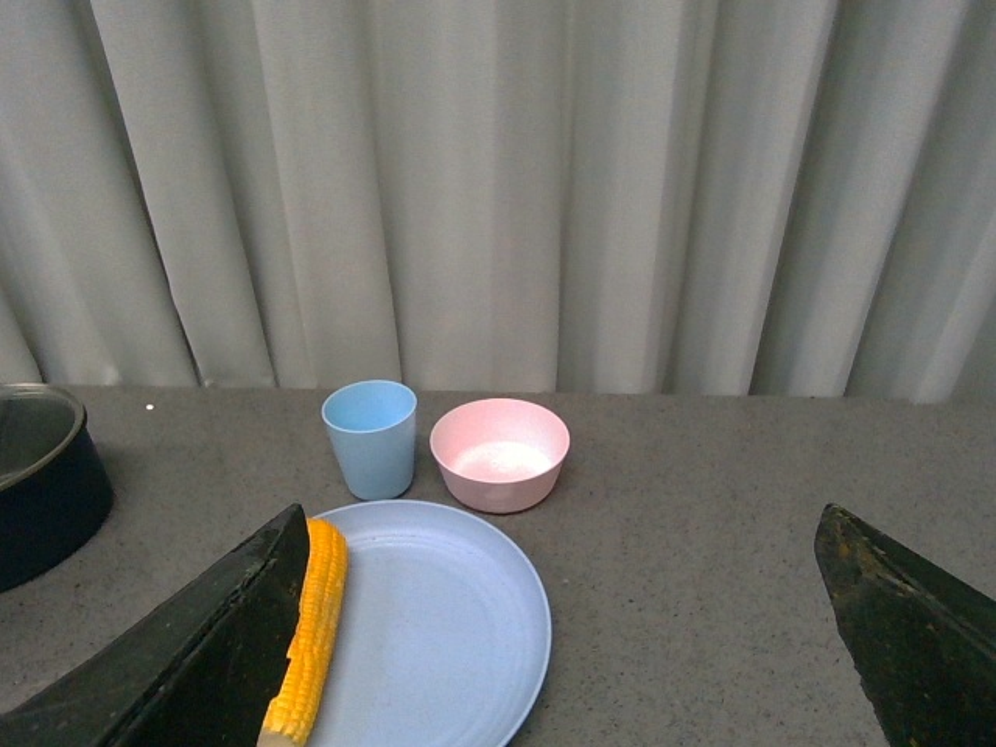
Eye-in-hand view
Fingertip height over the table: 29.1 cm.
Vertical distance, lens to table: 36.1 cm.
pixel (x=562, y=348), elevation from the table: 3.9 cm.
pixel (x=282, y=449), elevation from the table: 0.0 cm.
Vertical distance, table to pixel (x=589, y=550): 0.0 cm.
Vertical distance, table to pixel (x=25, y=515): 5.1 cm.
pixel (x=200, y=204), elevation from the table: 21.5 cm.
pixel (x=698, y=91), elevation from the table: 30.2 cm.
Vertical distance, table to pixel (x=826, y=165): 23.8 cm.
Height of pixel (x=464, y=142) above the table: 26.5 cm.
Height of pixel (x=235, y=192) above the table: 21.7 cm.
